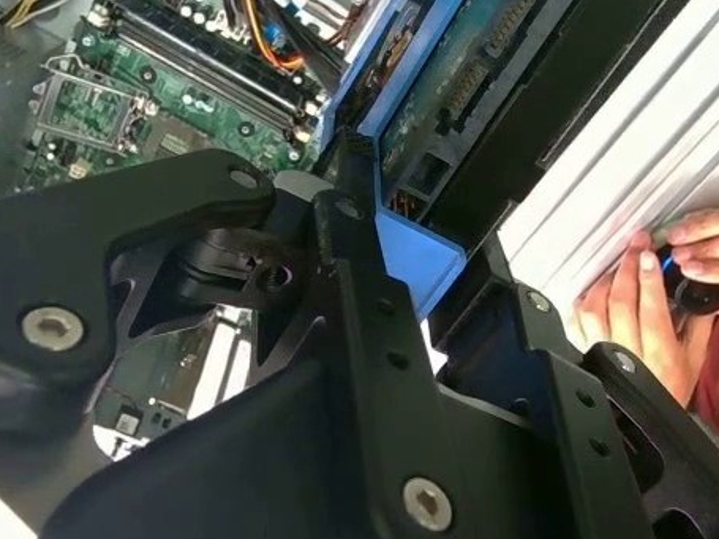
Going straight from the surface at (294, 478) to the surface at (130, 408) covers 37.3 cm.
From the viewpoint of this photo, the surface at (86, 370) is 6.5 cm away.
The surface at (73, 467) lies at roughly 6.7 cm from the camera.
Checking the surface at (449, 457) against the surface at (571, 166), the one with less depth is the surface at (449, 457).
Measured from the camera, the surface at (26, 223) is 7.7 cm away.
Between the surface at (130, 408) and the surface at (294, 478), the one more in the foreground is the surface at (294, 478).
